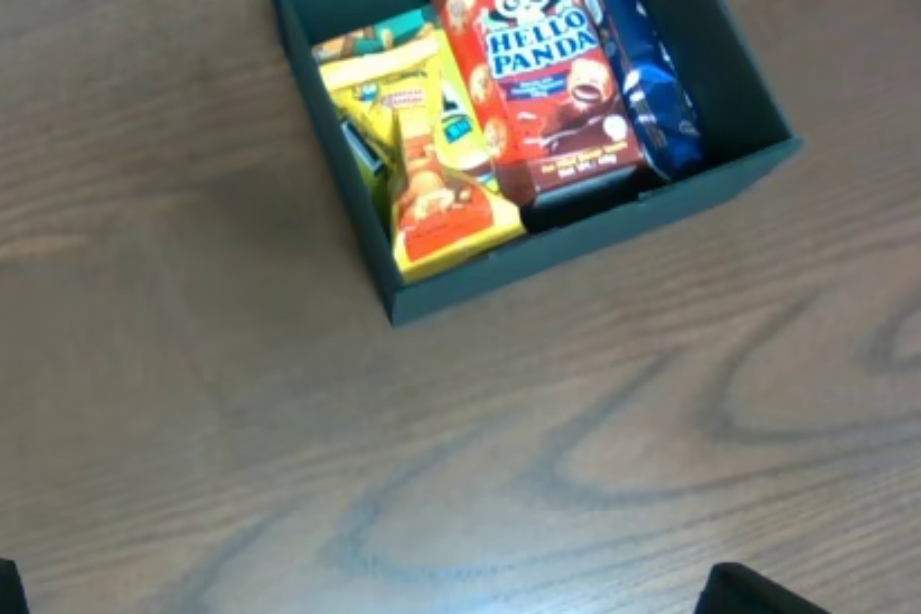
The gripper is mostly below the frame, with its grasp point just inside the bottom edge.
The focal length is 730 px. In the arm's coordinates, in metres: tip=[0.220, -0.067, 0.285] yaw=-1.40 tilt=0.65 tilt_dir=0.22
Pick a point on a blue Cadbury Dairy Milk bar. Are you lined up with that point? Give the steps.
Blue Cadbury Dairy Milk bar: pixel (657, 104)
Where the gripper would land, going straight down: (373, 515)
Offset right in the image ≈ 0.148 m
Offset up in the image ≈ 0.213 m
Image right, in the arm's axes = (cos(yaw), sin(yaw)) = (cos(-1.40), sin(-1.40)) = (0.170, -0.985)
Image up, in the arm's axes = (-sin(yaw), cos(yaw)) = (0.985, 0.170)
Move = offset right * image right + offset up * image up = 0.148 * (0.170, -0.985) + 0.213 * (0.985, 0.170) = (0.235, -0.110) m
Target = tip + move = (0.220, -0.067) + (0.235, -0.110) = (0.455, -0.177) m
Length of the move = sqrt(0.235^2 + (-0.110)^2) = 0.259 m
Lined up (within 0.02 m)? 0.259 >= 0.02, so no
